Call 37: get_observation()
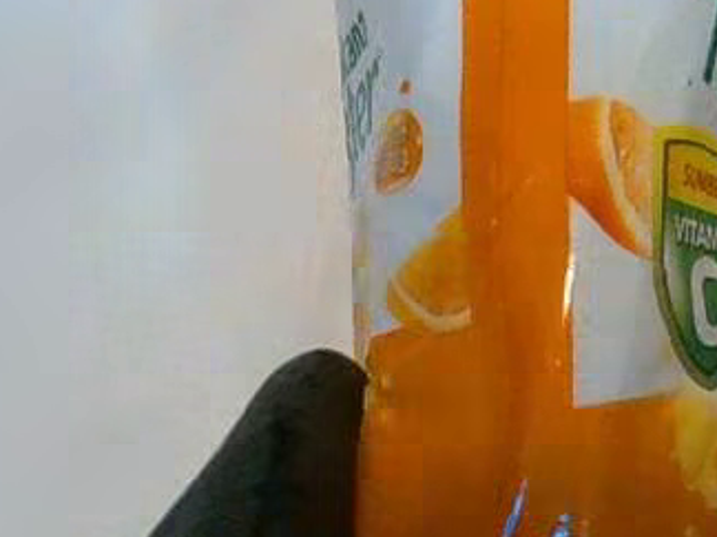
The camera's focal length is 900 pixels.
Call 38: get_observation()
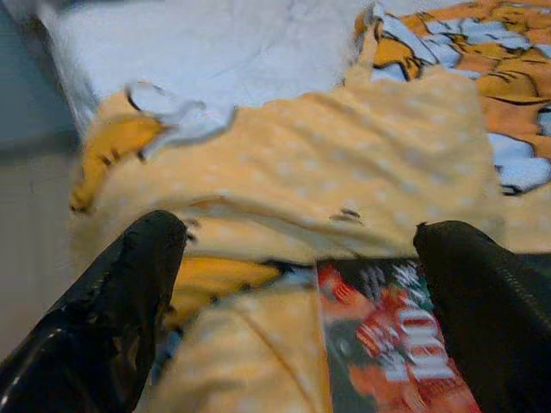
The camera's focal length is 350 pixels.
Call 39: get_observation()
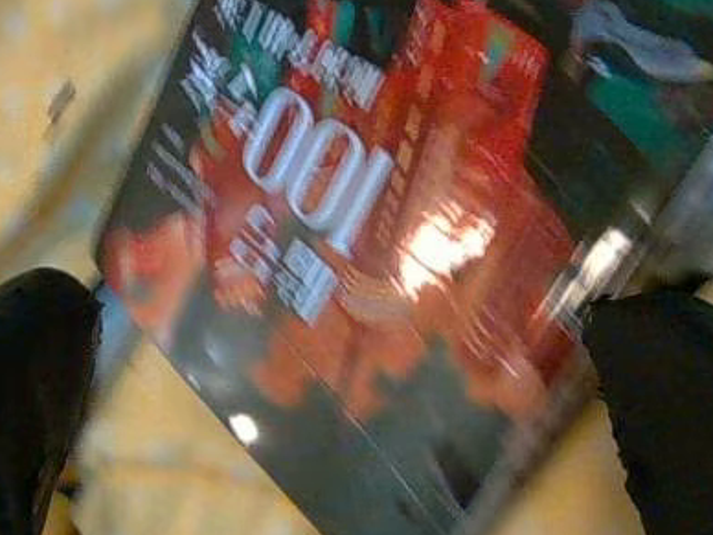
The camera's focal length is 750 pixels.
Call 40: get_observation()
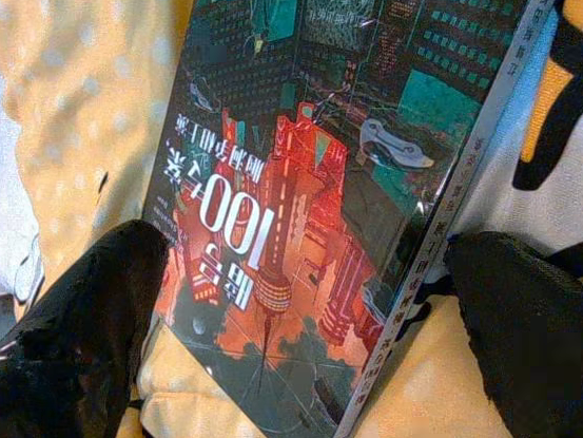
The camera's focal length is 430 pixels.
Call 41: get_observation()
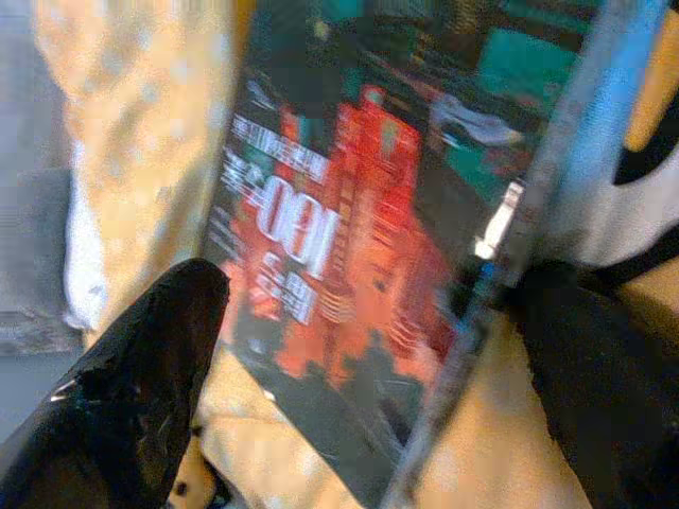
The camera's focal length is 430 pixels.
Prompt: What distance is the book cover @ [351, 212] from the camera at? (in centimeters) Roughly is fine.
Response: 12

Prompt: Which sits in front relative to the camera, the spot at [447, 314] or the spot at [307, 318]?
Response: spot at [447, 314]

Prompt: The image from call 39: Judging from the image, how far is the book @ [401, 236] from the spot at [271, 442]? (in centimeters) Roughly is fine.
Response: 5

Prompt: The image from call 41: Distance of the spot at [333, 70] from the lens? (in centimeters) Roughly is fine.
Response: 12

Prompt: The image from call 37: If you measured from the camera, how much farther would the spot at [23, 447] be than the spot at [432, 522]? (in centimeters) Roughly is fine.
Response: 7

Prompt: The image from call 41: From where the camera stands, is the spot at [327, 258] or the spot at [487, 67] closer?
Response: spot at [487, 67]

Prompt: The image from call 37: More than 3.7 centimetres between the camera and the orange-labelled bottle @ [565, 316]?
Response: Yes

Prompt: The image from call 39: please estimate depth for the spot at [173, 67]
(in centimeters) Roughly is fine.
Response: 18

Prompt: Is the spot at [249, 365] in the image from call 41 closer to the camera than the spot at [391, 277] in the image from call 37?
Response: No

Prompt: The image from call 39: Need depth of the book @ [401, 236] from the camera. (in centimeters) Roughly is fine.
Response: 13

